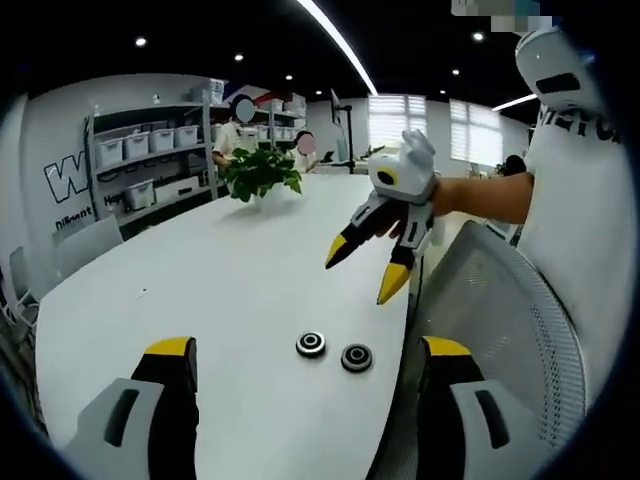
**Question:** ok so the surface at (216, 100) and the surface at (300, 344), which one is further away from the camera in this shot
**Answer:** surface at (216, 100)

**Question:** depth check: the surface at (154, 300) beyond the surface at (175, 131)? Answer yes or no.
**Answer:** no

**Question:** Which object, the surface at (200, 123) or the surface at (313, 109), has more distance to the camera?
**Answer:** surface at (313, 109)

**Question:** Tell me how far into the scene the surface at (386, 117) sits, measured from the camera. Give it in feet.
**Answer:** 15.2

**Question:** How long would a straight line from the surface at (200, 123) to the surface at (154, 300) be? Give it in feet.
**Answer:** 8.8

